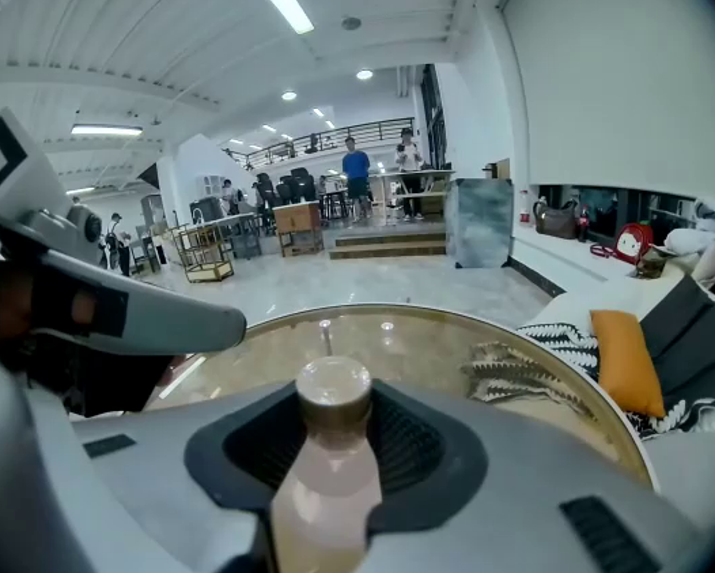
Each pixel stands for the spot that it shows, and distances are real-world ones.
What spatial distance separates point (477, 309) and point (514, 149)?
4.634ft

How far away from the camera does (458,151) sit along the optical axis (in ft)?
8.493

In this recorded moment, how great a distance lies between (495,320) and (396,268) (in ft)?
3.505

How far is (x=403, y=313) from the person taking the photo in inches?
11.68

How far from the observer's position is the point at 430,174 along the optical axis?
266.4 centimetres

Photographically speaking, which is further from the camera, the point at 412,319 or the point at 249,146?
the point at 249,146

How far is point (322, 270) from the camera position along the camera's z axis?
2.135 metres

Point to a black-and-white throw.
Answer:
(517, 372)

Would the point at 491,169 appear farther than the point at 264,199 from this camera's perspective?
No

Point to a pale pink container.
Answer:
(325, 474)

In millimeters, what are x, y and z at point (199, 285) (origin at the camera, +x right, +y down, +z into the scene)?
(-1950, 3, 2131)

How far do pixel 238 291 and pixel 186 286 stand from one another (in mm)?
1088

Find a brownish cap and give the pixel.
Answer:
(335, 387)

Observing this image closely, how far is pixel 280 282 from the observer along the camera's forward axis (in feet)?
6.312

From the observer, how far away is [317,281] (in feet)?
6.110

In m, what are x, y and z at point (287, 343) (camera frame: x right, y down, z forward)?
(-0.123, 0.103, 0.348)

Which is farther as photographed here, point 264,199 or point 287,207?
point 264,199

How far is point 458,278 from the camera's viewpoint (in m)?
1.589

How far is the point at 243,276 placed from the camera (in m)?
2.209

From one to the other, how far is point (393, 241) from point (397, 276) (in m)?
0.990
